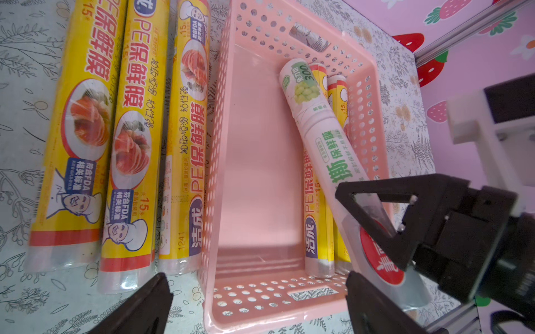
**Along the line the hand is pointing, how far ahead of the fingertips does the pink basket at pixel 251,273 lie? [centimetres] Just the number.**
9.2

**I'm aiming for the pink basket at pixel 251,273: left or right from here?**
left

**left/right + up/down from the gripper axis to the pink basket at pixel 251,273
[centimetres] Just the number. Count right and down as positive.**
-1.2, 12.0

